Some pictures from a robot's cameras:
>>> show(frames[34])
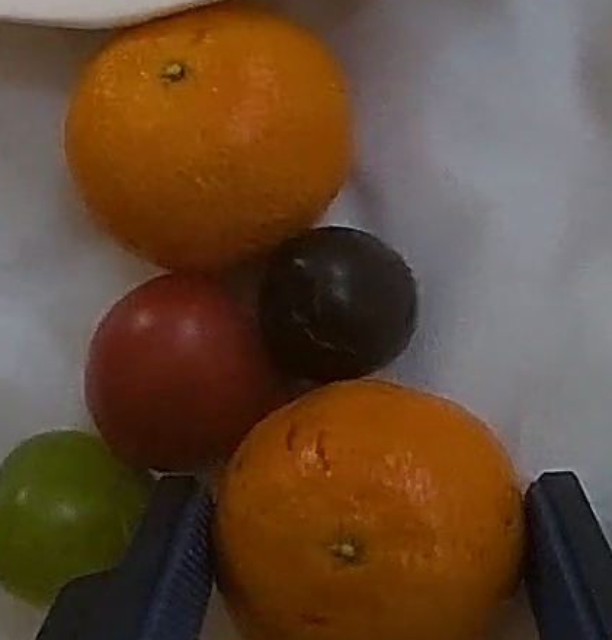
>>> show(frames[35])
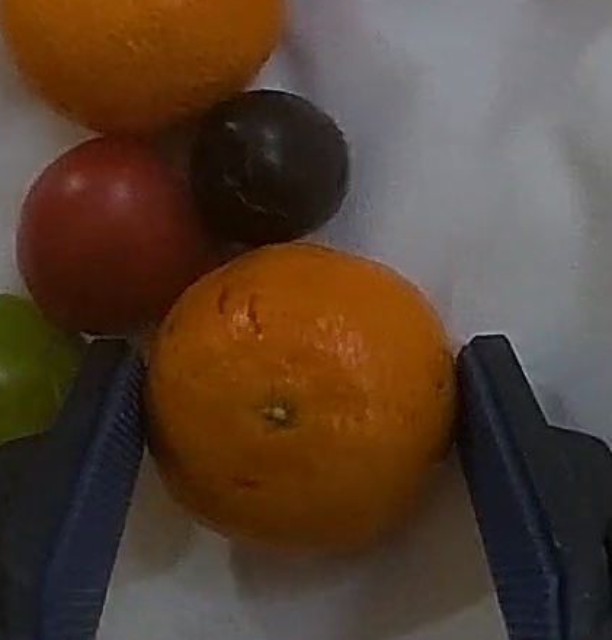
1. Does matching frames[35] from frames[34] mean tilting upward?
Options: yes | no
no
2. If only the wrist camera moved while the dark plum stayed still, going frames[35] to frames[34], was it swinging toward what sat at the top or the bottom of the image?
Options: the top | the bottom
the top
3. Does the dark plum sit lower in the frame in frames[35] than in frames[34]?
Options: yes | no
no
